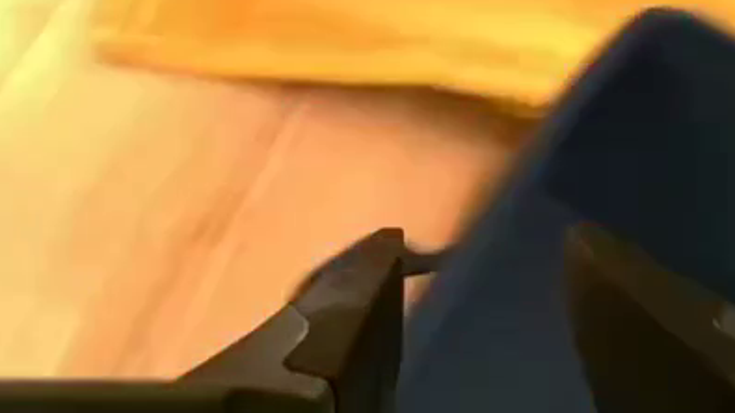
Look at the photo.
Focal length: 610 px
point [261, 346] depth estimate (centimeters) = 6.6
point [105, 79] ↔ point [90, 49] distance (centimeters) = 1.8
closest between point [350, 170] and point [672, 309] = point [672, 309]
